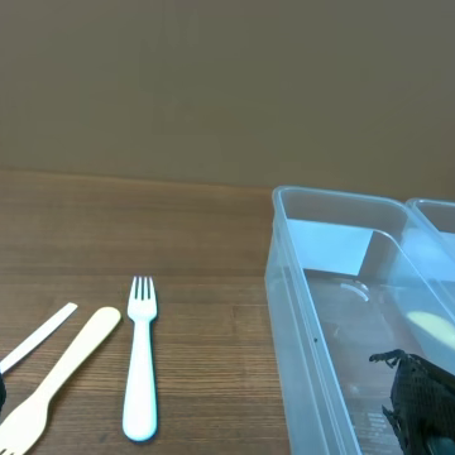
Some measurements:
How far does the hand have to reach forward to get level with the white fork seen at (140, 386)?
142 millimetres more.
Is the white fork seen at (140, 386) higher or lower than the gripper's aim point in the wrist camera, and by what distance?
Go 157 millimetres down.
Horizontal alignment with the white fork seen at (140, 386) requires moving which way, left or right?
Left.
